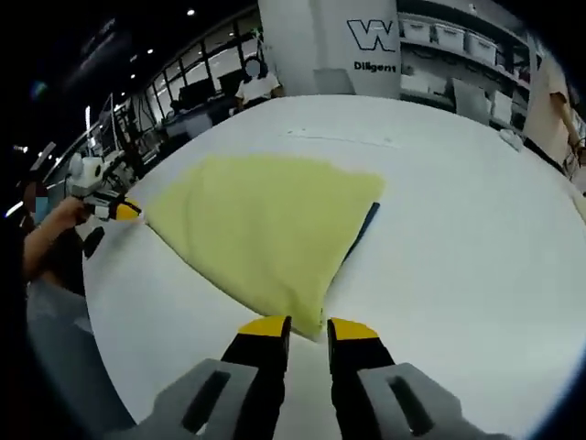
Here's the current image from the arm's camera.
Is the surface at (184, 226) or the surface at (199, 194) the nearer one?
surface at (184, 226)
Kindly provide the distance between the surface at (184, 226) and the surface at (327, 209). [mm]
206
Let me know the depth of the surface at (379, 262). [mm]
169
Give the depth of the surface at (327, 209) relative to the camera. [mm]
211
Roughly how far is the surface at (374, 116) from the surface at (199, 194) in the actual scene (mm)?
504
Please tell me whether the surface at (435, 122) or the surface at (314, 392) is farther from the camera.
surface at (435, 122)
